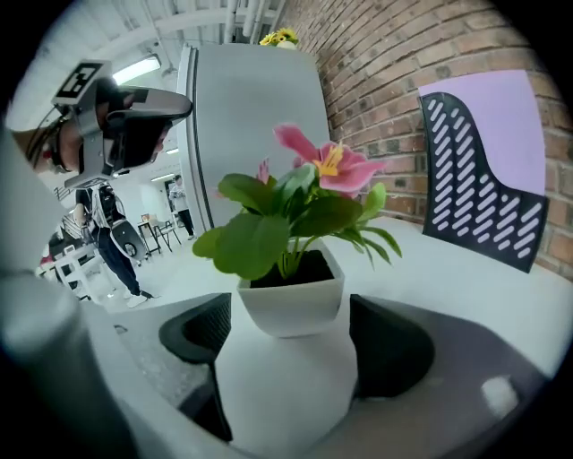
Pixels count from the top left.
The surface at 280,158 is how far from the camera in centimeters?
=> 43.8 centimeters
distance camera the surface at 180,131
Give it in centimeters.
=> 29.8 centimeters
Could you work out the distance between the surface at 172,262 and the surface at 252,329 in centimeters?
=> 272.8 centimeters
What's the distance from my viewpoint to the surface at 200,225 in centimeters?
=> 39.4 centimeters
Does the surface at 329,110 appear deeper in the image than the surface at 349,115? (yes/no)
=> yes
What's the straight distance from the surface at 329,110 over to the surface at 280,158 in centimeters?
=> 38.6 centimeters
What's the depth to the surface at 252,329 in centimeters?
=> 15.1 centimeters
